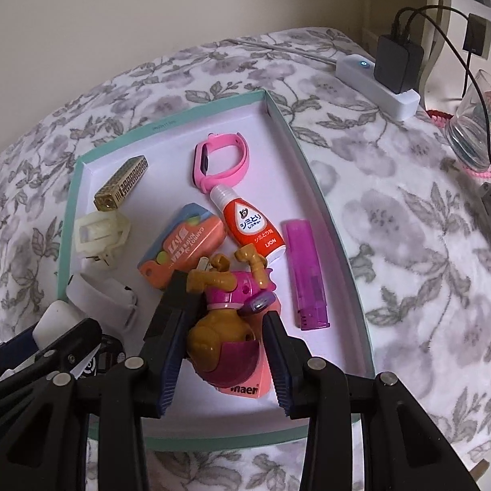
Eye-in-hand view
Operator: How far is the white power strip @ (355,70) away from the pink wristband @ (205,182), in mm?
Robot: 243 millimetres
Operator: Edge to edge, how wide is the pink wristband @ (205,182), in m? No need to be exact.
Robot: 0.05 metres
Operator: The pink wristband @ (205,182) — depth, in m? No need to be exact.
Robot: 0.20 metres
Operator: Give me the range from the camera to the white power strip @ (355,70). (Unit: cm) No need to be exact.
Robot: 21 centimetres
